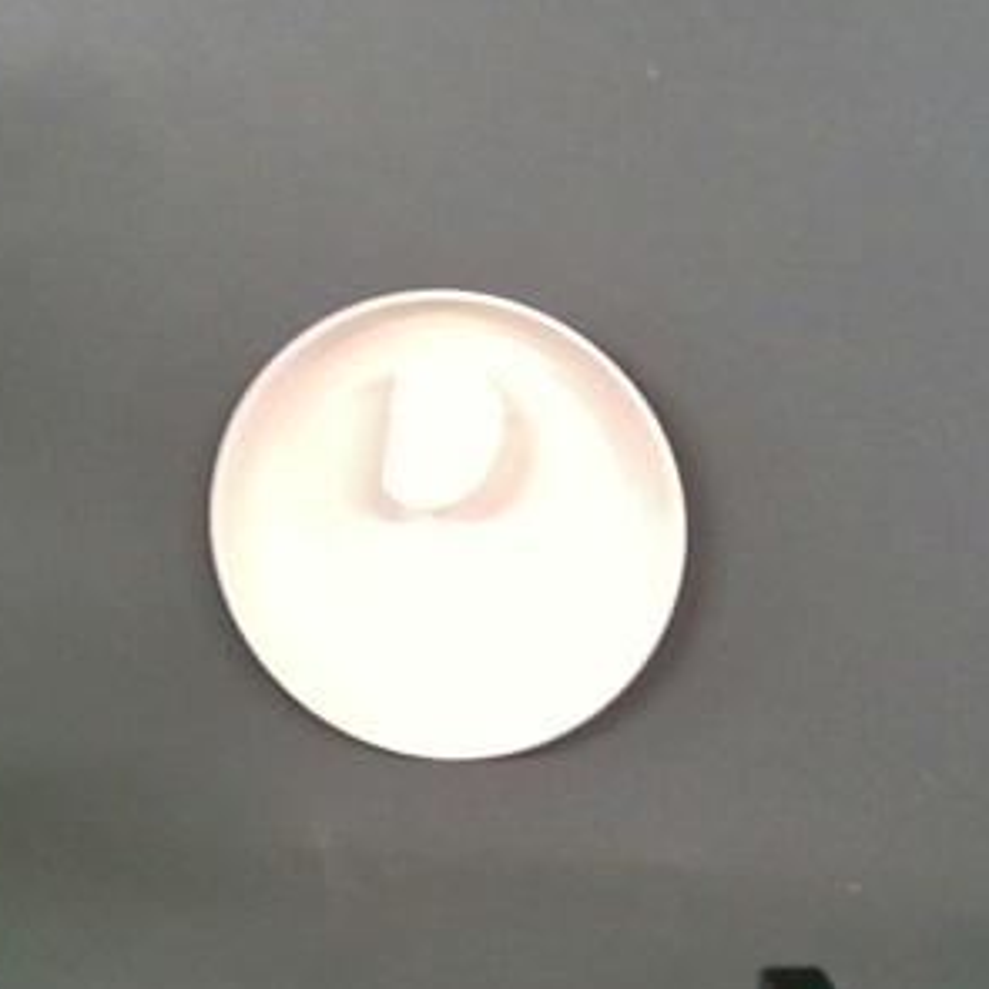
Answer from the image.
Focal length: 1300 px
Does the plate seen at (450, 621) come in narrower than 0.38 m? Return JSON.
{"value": true}

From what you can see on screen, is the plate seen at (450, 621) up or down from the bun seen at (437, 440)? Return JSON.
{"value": "down"}

